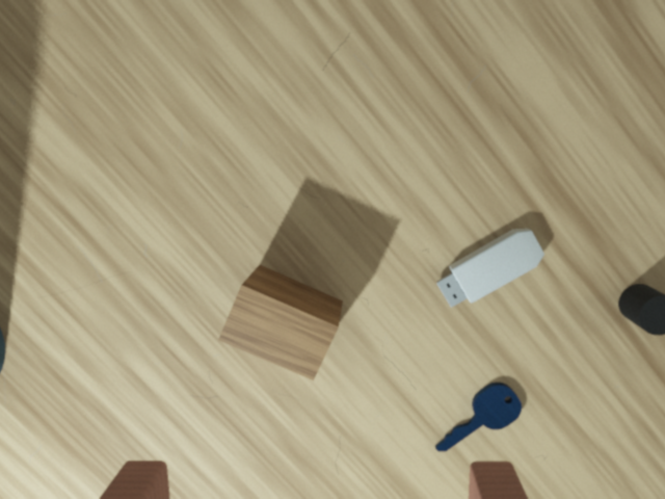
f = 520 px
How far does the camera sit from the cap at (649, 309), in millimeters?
~227 millimeters
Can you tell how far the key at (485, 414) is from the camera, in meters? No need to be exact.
~0.26 meters
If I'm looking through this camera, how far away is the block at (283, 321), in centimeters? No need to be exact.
~22 centimeters
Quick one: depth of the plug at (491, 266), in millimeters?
~240 millimeters
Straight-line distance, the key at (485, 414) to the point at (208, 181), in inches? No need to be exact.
~7 inches
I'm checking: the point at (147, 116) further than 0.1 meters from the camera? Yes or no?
yes
